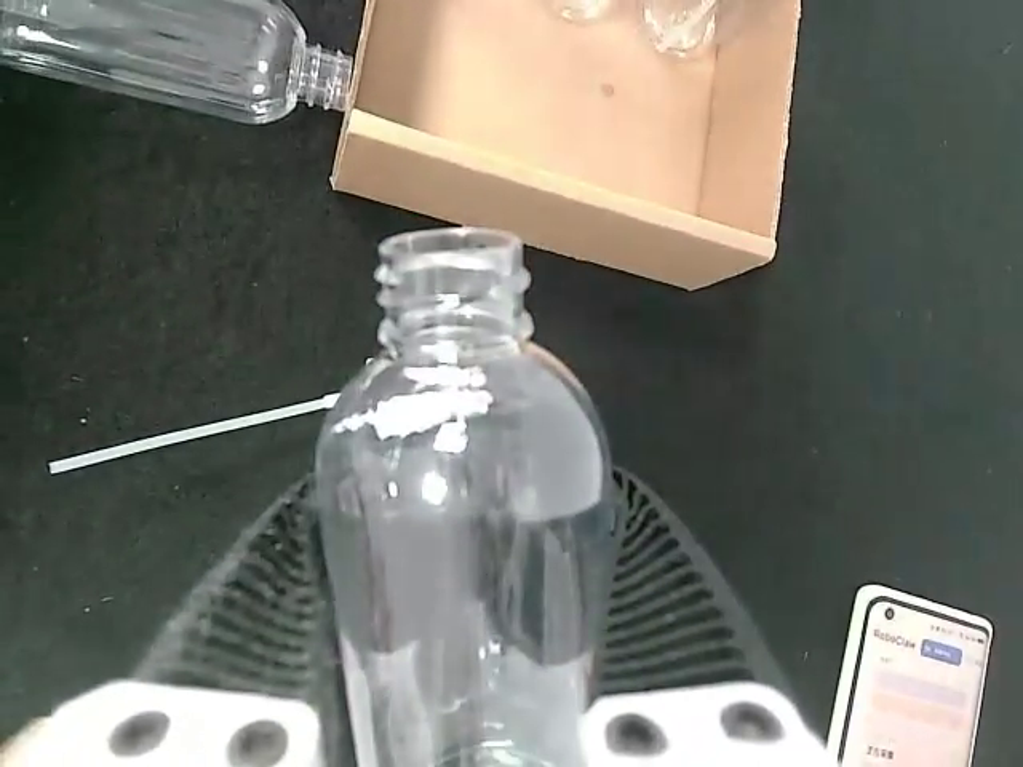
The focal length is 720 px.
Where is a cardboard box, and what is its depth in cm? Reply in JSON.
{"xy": [545, 198], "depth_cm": 22.7}
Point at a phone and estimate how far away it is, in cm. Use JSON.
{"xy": [919, 678], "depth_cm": 31.2}
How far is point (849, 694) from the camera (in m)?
0.299
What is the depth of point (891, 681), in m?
0.307
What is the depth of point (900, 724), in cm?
30.6
